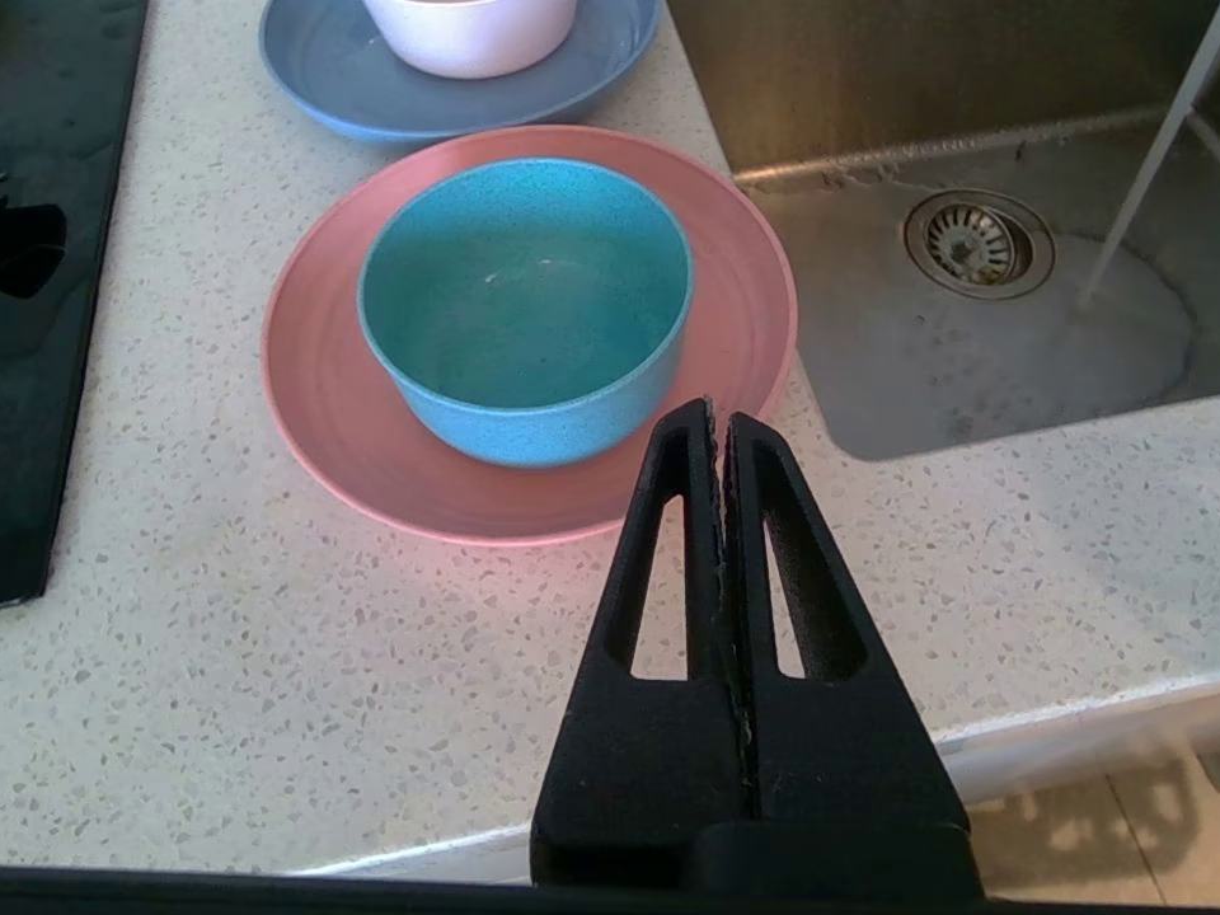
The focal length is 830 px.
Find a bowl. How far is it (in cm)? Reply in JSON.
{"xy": [529, 268], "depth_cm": 32.0}
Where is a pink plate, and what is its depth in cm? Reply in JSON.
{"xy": [450, 497], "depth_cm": 26.9}
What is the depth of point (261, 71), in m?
0.419
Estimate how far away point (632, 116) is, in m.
0.396
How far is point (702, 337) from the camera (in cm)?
30.7
